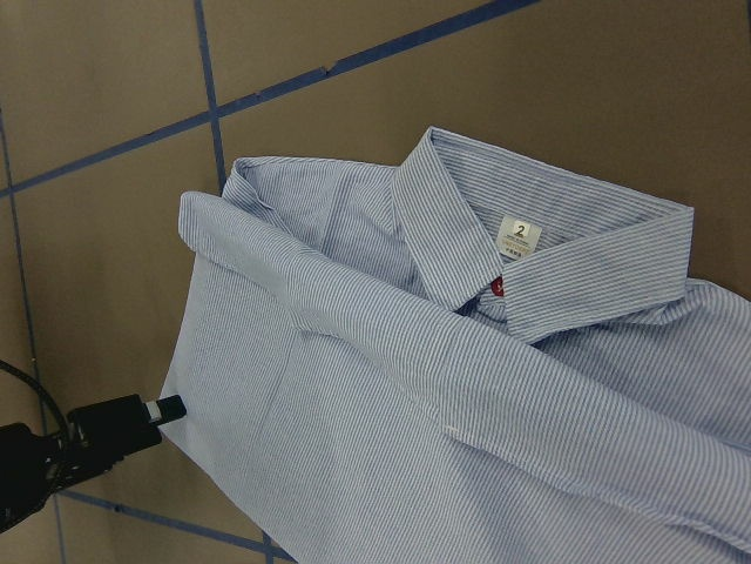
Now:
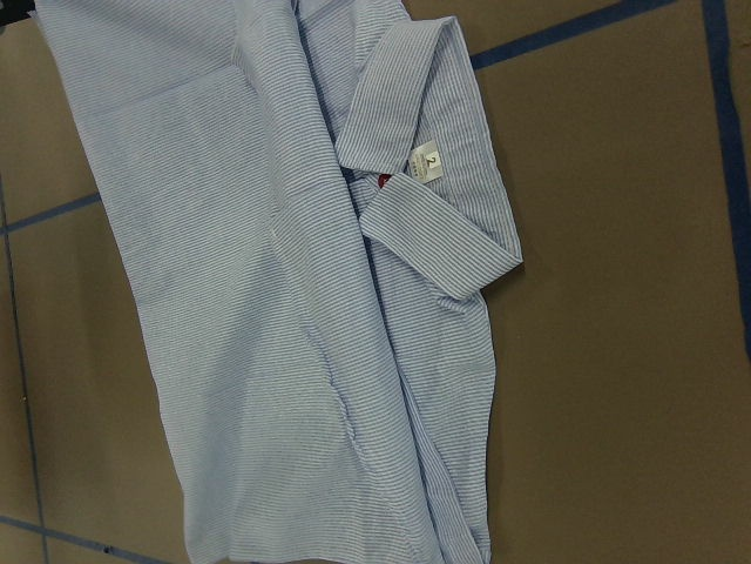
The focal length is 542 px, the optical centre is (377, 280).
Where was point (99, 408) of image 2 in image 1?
[107, 369]
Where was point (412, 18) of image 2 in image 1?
out of view
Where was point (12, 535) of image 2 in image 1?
hidden
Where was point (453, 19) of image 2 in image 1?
out of view
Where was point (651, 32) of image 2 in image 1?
out of view
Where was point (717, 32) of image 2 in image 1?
out of view
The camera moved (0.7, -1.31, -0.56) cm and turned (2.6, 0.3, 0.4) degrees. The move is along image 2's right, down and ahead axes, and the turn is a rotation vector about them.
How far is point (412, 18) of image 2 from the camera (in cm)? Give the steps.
In image 1: out of view, so can't triangulate
Estimated depth: about 36.7 cm
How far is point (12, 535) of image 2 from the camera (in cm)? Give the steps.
In image 1: hidden, so can't triangulate
Estimated depth: about 73.7 cm
